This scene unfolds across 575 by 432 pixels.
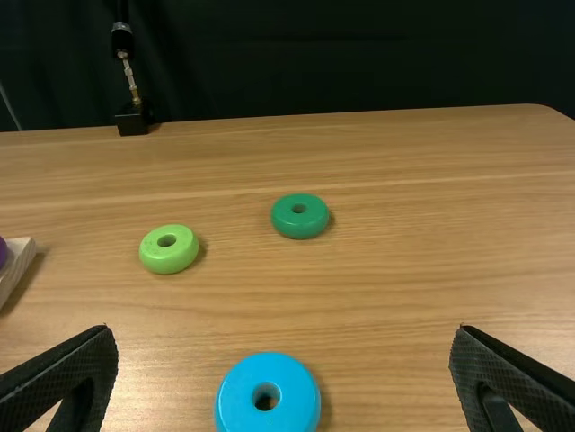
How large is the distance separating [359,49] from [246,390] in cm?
62.1

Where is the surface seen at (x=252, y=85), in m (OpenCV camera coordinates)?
(-0.056, -0.257, 0.681)

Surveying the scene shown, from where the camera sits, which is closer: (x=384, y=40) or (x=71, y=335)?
(x=71, y=335)

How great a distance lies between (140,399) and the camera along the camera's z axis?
0.23 metres

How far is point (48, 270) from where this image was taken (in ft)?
1.07

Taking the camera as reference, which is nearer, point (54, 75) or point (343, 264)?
point (343, 264)

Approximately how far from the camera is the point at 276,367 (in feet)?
0.71

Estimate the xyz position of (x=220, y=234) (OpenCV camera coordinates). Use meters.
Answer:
(-0.062, 0.017, 0.356)

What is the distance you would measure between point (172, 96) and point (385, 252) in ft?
1.83

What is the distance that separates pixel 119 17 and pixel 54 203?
1.067 ft

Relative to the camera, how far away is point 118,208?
401 mm

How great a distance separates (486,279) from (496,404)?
24.6 centimetres

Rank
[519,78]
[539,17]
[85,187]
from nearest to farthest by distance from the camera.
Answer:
[85,187]
[539,17]
[519,78]

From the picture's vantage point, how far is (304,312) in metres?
0.28

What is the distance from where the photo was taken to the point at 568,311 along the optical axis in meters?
0.26

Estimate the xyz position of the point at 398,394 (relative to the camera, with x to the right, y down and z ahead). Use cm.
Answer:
(7.5, 11.3, 22.1)

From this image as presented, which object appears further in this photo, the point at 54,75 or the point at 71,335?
the point at 54,75

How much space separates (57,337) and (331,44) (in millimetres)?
613

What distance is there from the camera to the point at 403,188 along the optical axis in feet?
1.33

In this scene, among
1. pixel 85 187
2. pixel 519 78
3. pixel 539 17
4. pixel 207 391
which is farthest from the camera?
pixel 519 78

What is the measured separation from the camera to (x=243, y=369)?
217mm

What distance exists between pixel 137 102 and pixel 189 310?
43.4cm

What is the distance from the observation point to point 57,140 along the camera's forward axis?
1.844 ft
